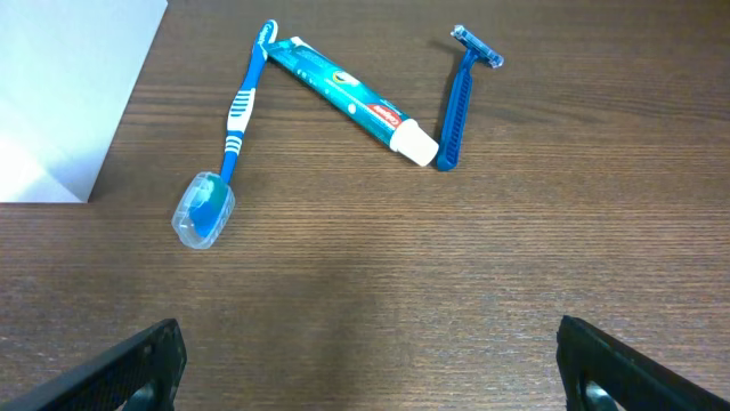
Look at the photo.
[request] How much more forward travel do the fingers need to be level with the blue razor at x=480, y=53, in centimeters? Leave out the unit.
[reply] 22
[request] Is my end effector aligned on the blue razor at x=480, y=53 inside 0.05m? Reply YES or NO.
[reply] NO
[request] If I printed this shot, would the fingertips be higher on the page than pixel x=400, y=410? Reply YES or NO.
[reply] YES
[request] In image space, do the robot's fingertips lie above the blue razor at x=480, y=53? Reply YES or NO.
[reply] NO
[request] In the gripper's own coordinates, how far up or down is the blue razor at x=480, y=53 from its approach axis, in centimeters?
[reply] up by 6
